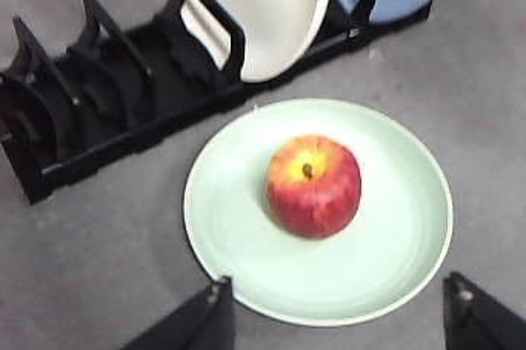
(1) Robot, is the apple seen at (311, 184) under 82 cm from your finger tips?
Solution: yes
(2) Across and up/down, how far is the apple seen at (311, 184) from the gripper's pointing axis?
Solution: left 2.0 cm, down 11.5 cm
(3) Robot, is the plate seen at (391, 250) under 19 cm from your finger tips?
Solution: no
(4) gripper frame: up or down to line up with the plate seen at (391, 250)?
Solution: down
